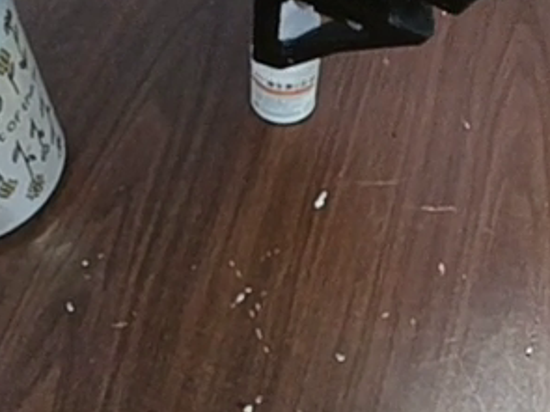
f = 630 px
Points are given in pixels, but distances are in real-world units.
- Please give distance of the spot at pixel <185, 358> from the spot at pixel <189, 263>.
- Approximately 44 millimetres
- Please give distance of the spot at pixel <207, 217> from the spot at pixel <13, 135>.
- Approximately 96 millimetres
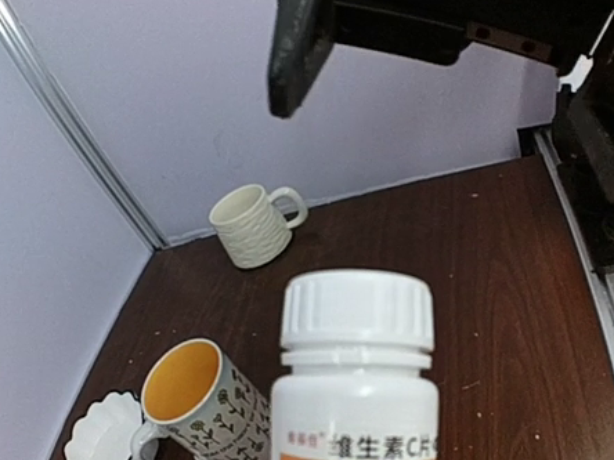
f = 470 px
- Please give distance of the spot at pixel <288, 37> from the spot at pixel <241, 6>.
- Approximately 586 millimetres
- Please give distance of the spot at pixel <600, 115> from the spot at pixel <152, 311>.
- Approximately 692 millimetres
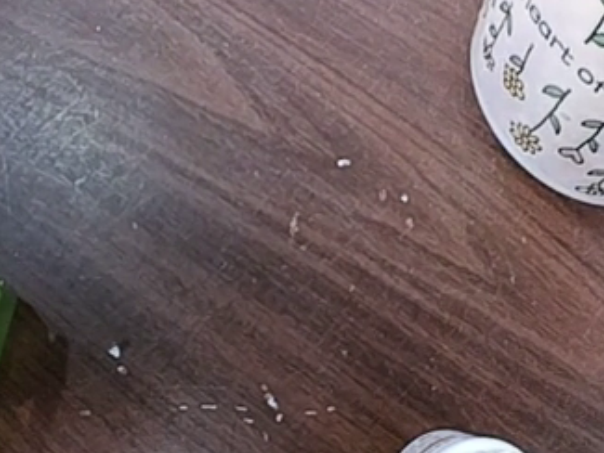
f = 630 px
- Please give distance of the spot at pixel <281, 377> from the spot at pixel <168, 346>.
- Approximately 35 millimetres
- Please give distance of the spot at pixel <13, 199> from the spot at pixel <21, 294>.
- Approximately 33 millimetres
